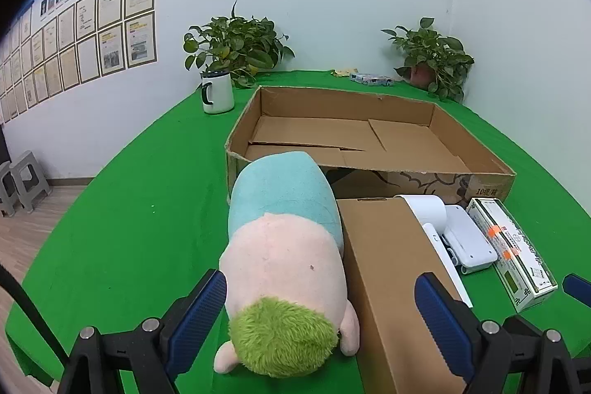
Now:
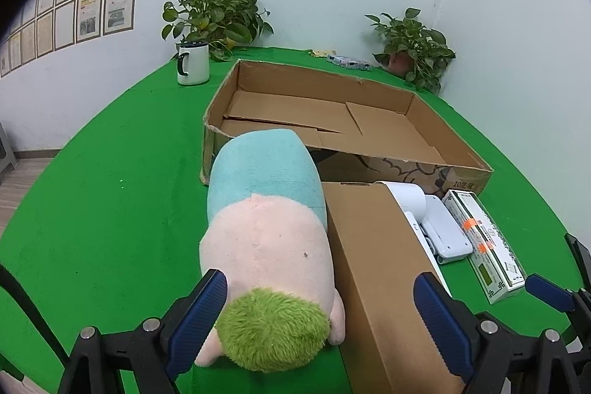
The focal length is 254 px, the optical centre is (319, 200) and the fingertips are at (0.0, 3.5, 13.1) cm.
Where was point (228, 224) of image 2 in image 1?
[243, 241]
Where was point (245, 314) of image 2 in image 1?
[253, 320]
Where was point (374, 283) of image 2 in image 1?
[386, 294]
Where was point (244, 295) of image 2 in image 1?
[253, 304]
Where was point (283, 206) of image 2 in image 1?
[293, 223]
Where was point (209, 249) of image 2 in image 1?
[226, 265]
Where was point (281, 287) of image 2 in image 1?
[287, 296]
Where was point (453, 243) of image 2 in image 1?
[477, 252]
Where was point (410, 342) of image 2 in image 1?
[423, 351]
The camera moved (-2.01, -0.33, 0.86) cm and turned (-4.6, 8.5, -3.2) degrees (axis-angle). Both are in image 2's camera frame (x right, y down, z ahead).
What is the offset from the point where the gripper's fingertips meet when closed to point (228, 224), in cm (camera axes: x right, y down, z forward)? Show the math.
Same point in image 1: (243, 241)
Lens distortion: small
With the camera's turn undone = (243, 241) rotated by (4.6, -8.5, 3.2) degrees = (199, 216)
Disparity in x = 199 − 228 = -29 px
Pixels from centre = 199 − 319 = -120 px
Depth = (focal length × move right − pixels from centre × move ahead) ÷ disparity = (254 × (-2.01) − (-120) × 0.86) ÷ (-29) = (-510.54 − (-103.2)) ÷ (-29) = -407.34 ÷ (-29) = 14.0 cm
Right of the camera ≈ -5.3 cm
Down from the camera ≈ 1.4 cm
Offset = (right, down, depth) − fingertips = (-5.3, 1.4, 14.0) − (0.0, 3.5, 13.1) = (-5.3, -2.1, 0.9) cm
If I closed now, would that point be between the fingertips? no
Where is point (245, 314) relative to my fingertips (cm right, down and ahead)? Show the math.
Same point in image 1: (253, 320)
Lens distortion: large, but it has little effect on this depth
With the camera's turn undone = (253, 320) rotated by (4.6, -8.5, 3.2) degrees = (208, 296)
Disparity in x = 208 − 245 = -37 px
Pixels from centre = 208 − 319 = -111 px
Depth = (focal length × move right − pixels from centre × move ahead) ÷ disparity = (254 × (-2.01) − (-111) × 0.86) ÷ (-37) = (-510.54 − (-95.46)) ÷ (-37) = -415.08 ÷ (-37) = 11.2 cm
Right of the camera ≈ -3.7 cm
Down from the camera ≈ 5.6 cm
Offset = (right, down, depth) − fingertips = (-3.7, 5.6, 11.2) − (0.0, 3.5, 13.1) = (-3.7, 2.1, -1.9) cm
If I closed now, would that point be between the fingertips? maybe
